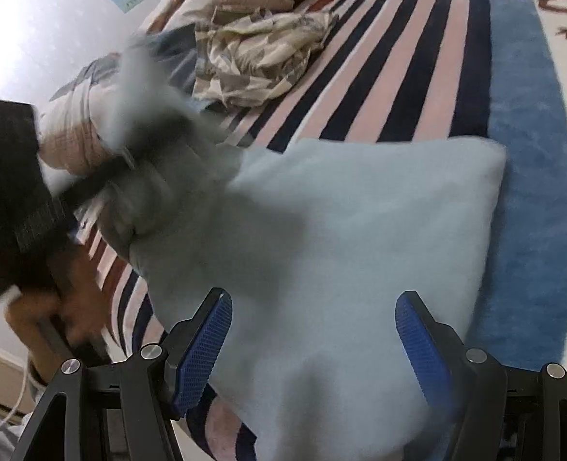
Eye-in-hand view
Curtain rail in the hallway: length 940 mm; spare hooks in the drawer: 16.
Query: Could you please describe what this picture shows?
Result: A gripper with dark fingers is held over a pale grey-blue cloth lying on striped fabric, with a blurred dark object and what looks like a hand at the left.
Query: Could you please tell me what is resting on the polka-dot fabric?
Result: A pale cloth, but the fabric is striped.
Query: Find the depth of the crumpled patterned cloth seen at [260, 58]. I need it in inches. A rough figure will do. Format: JSON
Result: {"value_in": 15}
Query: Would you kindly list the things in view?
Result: I can see a pale grey-blue cloth, striped fabric, a crumpled beige cloth, blue fabric, dark gripper fingers and a blurred dark object at the left.
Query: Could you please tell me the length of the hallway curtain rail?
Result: The hallway curtain rail is 940 mm long.
